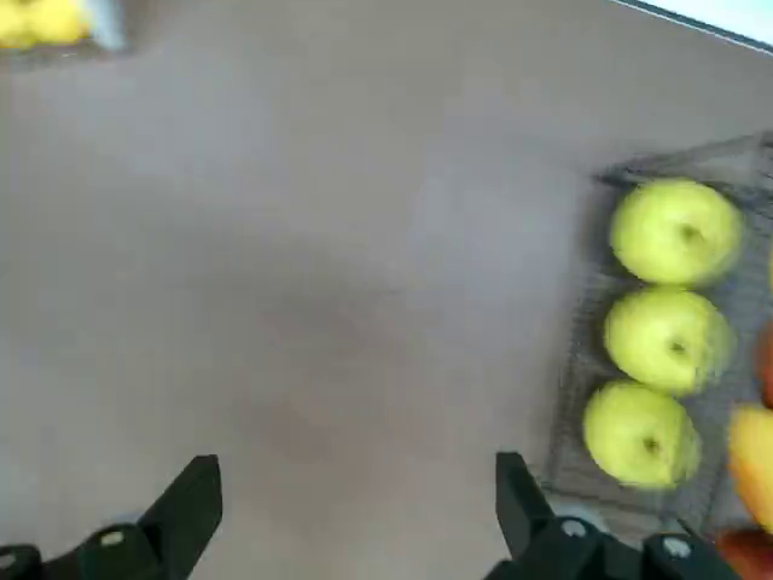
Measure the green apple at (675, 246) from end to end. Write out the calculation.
Actual size ≈ 10.5 cm
Edges: (673, 283), (680, 179)
Size in pixels = sqrt((680 - 673)^2 + (283 - 179)^2) = 104 px
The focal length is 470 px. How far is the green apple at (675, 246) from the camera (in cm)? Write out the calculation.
Distance = focal length * actual size / size in pixels = 470 * 10.5 / 104 = 47.5 cm
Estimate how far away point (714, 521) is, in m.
0.570
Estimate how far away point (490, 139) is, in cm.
56.7
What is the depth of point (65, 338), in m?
0.645
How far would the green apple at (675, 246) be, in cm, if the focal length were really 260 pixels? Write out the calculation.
Distance = focal length * actual size / size in pixels = 260 * 10.5 / 104 = 26.2 cm
